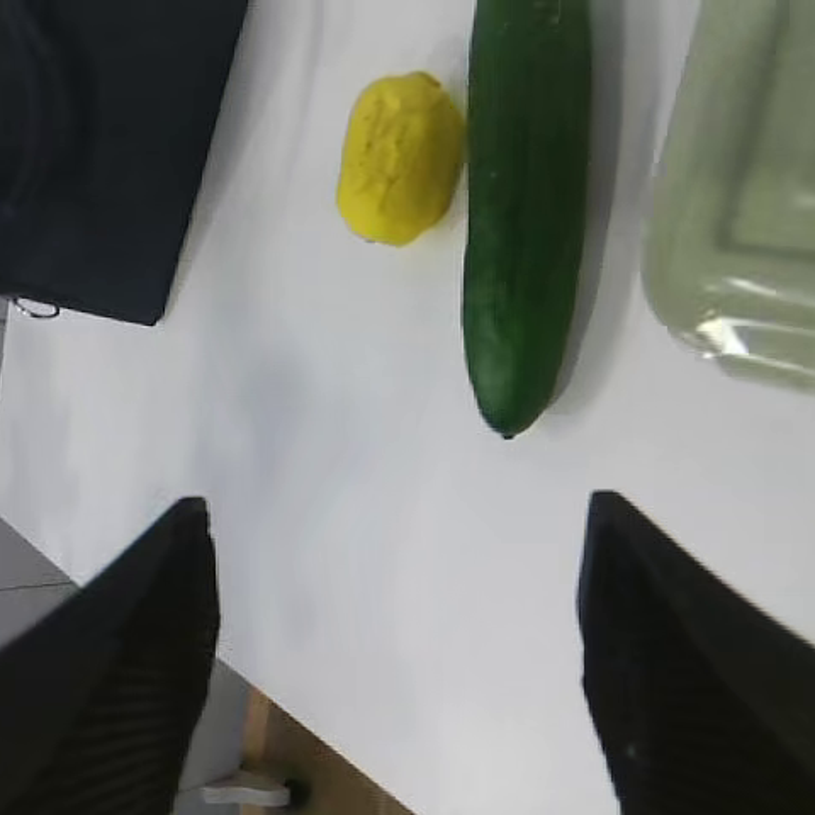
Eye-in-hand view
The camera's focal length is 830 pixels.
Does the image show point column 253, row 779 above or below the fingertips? Below
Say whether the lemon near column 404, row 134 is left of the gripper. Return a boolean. False
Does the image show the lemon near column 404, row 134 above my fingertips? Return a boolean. True
